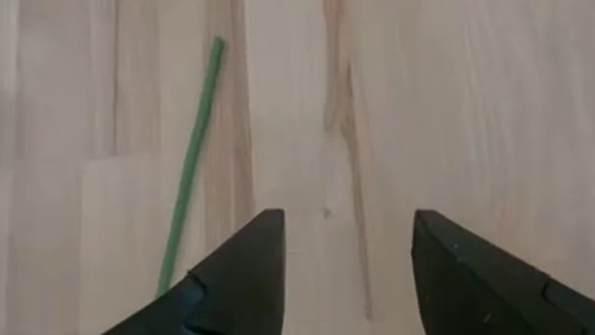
The surface at (217,73) — depth in cm? No need to be exact. Just the number.
=> 24
Give me the depth of the surface at (28,249). Report lengths in cm. No need to be exact. Just the number.
=> 27
Give me the depth of the surface at (270,246). Report lengths in cm. No need to be exact. Just the number.
=> 9
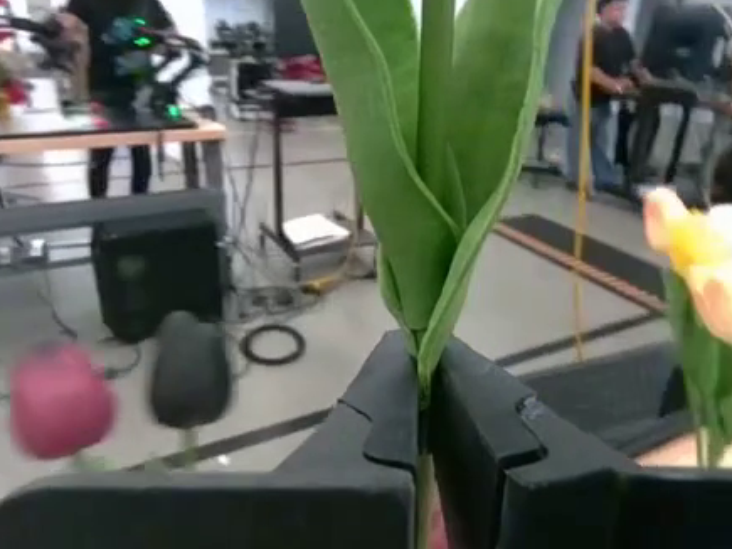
The surface at (721,218) — depth in cm? No need to be exact. Just the number.
=> 218
Give me the depth of the surface at (334,401). Report lengths in cm. No need to be exact. Just the number.
=> 203
Give me the depth of the surface at (300,497). Report lengths in cm. No need to be exact. Just the number.
=> 3
